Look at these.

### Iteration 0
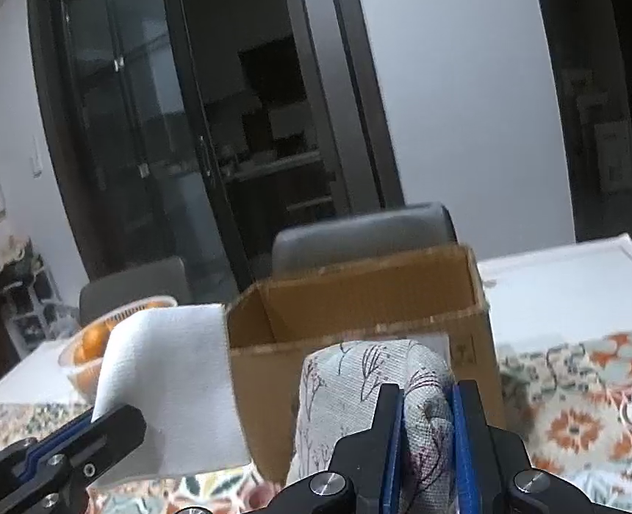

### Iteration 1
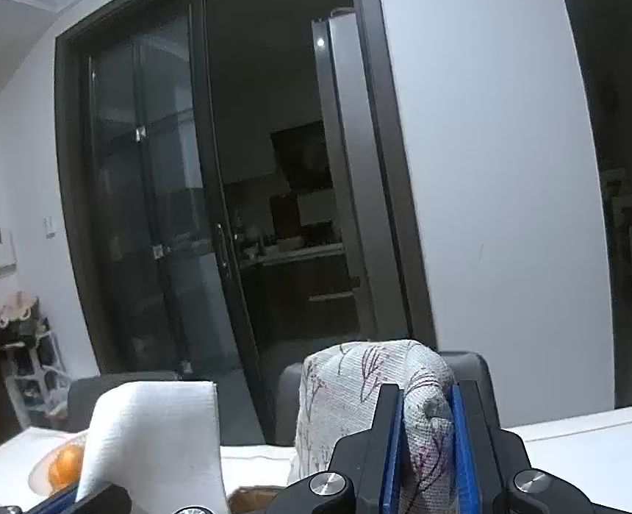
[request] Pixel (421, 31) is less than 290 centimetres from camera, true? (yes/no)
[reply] yes
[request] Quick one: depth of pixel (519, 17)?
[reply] 118 centimetres
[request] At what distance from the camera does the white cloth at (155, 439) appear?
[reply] 18 centimetres
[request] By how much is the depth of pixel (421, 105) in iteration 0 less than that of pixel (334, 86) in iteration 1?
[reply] 22 centimetres
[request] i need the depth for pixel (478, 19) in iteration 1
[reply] 122 centimetres
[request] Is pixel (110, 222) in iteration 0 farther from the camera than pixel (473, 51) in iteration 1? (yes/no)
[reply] yes
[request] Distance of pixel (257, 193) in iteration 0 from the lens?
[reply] 378 centimetres
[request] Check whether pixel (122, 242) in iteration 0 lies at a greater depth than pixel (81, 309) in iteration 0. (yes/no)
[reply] yes
